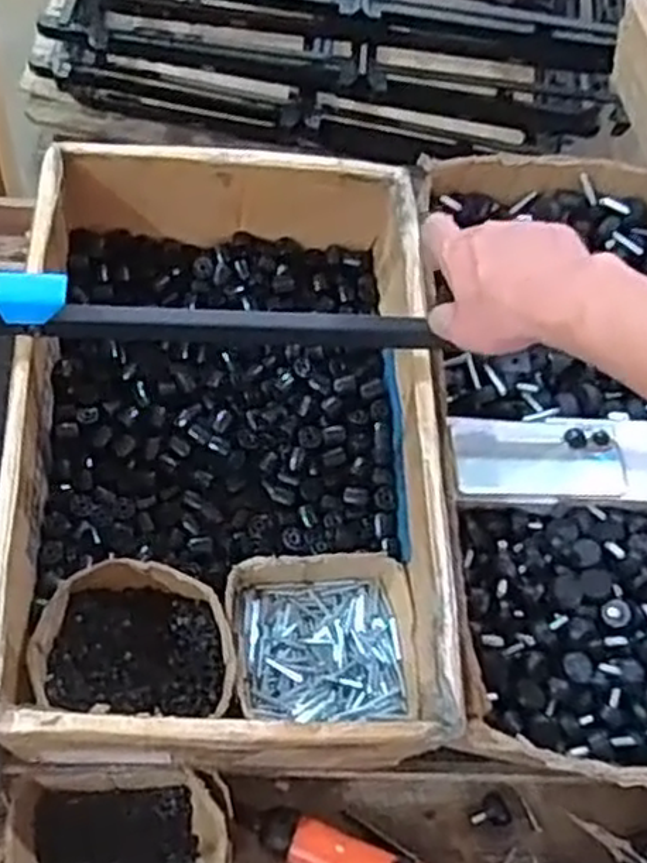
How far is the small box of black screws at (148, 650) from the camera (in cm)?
75.8
